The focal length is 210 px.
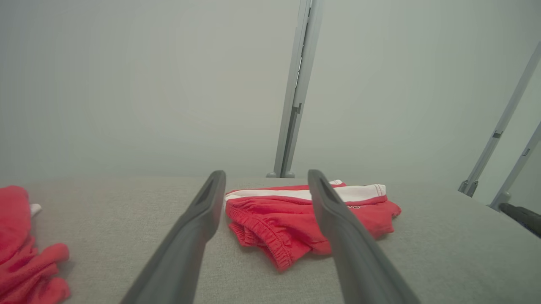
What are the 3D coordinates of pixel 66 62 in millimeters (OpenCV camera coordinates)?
(-537, -255, 514)

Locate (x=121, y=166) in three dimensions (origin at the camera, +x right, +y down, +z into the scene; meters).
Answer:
(-0.478, 0.022, 0.654)

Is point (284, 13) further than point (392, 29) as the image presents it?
No

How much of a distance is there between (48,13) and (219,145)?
1.765 feet

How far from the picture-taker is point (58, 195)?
0.318 m

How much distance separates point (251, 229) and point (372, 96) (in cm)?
69.5

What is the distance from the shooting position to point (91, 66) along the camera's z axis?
0.530 meters

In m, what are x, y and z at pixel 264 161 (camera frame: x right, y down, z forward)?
(-0.025, 0.006, 0.755)

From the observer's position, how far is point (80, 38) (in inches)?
19.71

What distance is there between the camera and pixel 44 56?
1.628 feet

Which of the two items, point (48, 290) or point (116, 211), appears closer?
point (48, 290)

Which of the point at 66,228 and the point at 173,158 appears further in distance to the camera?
the point at 173,158

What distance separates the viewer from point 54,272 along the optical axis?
7.11 inches

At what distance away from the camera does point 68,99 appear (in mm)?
548

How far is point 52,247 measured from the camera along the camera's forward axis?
193 mm

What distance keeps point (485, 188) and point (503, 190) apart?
8.3cm

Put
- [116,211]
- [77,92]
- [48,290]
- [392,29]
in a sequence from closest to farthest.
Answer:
[48,290] < [116,211] < [77,92] < [392,29]

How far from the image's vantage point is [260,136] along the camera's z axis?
71.3cm

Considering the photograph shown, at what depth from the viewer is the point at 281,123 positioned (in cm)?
70.9

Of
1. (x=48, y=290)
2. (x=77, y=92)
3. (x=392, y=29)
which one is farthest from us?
(x=392, y=29)

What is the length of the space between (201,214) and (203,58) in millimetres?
616

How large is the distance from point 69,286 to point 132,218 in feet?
0.350

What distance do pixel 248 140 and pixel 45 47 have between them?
1.928 feet
